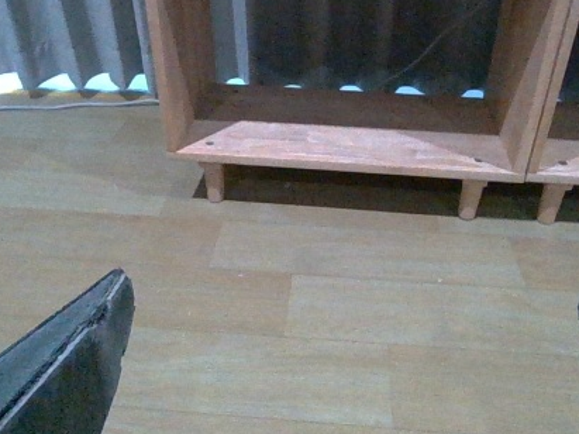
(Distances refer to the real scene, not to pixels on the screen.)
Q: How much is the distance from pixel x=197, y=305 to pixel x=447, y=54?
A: 68.1cm
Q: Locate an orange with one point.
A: Not in frame
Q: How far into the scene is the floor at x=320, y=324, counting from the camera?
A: 81.5cm
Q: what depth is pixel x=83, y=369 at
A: 8.5cm
